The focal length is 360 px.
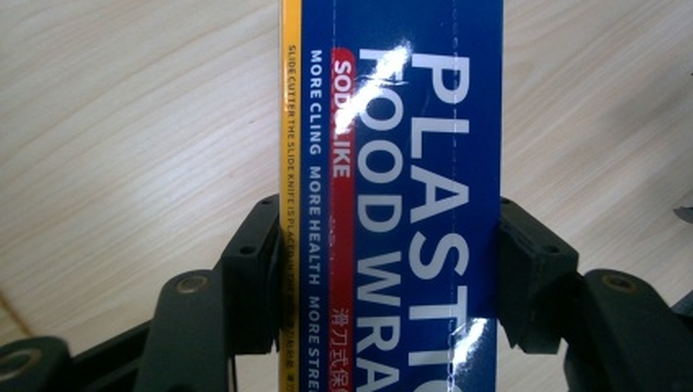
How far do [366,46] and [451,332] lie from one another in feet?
0.234

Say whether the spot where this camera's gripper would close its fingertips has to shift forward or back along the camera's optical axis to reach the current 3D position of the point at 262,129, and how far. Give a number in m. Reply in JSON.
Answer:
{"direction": "forward", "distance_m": 0.115}

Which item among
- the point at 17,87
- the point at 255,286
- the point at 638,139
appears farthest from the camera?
the point at 638,139

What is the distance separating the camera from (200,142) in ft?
0.729

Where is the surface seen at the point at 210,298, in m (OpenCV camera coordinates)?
(-0.024, 0.018, 0.063)

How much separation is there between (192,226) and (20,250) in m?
0.098

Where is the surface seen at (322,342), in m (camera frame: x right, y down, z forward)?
(-0.006, 0.035, 0.084)

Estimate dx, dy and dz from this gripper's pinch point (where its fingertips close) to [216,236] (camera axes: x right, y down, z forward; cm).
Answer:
(-9.3, 1.8, 11.5)

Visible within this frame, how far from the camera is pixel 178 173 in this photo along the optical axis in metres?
0.221

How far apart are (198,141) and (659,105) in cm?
34.9

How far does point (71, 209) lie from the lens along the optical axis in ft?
0.696

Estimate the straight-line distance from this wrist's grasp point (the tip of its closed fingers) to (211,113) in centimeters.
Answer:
15.6

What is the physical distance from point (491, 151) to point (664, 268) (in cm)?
31.9

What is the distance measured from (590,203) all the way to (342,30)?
27.8cm

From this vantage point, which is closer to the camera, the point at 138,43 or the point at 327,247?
the point at 327,247

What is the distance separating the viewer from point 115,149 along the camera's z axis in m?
0.214

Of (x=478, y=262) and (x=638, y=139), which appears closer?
(x=478, y=262)

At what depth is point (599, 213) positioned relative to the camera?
27.9 centimetres

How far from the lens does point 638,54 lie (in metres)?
0.274

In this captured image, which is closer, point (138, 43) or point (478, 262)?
point (478, 262)

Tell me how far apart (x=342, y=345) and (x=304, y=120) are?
0.177ft

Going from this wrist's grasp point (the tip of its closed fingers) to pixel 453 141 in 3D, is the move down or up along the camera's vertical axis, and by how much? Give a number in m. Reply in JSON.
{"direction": "up", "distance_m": 0.021}

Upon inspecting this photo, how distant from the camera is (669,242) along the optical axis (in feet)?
0.962

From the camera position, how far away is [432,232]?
8.5 centimetres

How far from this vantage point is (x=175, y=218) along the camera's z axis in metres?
0.223

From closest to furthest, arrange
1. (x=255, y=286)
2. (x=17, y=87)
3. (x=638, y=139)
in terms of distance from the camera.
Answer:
1. (x=255, y=286)
2. (x=17, y=87)
3. (x=638, y=139)

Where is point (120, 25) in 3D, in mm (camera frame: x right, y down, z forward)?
(-135, -102, 209)
